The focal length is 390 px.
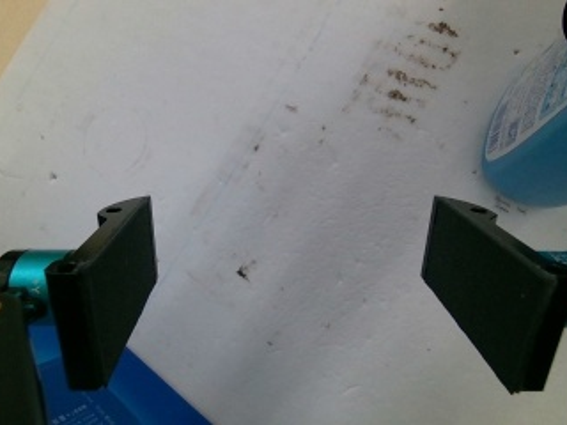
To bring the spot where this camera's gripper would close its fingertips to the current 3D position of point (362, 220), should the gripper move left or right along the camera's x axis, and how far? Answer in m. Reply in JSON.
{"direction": "right", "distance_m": 0.042}

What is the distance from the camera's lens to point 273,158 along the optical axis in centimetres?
23.3

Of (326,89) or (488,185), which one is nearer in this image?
(488,185)

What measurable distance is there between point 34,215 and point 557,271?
0.965 ft

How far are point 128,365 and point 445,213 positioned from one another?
0.647 ft

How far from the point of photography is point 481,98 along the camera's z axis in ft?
0.71

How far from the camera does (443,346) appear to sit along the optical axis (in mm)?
204

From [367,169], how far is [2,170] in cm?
26.0

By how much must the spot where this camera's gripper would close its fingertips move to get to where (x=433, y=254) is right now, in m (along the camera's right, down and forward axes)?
(0.042, 0.005, 0.001)

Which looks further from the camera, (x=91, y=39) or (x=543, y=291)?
(x=91, y=39)

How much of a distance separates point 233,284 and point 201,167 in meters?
0.08

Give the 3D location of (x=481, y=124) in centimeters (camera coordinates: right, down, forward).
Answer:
(10.6, -4.7, 21.4)

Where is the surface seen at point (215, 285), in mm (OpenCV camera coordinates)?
(-41, 44, 230)

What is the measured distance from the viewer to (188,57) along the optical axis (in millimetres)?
252

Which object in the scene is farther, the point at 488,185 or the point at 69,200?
the point at 69,200

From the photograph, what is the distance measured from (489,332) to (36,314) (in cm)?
9.3

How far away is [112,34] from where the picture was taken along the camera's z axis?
266 mm

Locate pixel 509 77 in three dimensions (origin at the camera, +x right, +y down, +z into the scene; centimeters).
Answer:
(12.1, -7.3, 21.5)

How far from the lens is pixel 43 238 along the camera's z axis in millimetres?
256

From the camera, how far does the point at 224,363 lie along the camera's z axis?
0.22 meters

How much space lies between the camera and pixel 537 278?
70 millimetres

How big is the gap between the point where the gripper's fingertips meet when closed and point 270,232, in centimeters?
11.4

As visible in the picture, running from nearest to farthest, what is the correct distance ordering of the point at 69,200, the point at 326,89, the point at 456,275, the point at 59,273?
the point at 59,273 → the point at 456,275 → the point at 326,89 → the point at 69,200

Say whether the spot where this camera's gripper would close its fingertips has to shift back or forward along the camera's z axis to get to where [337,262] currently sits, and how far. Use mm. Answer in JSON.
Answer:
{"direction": "forward", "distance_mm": 104}

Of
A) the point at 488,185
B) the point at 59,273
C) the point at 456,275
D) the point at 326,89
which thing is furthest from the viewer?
the point at 326,89

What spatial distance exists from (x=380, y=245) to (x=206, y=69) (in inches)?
6.12

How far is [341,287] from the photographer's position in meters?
0.22
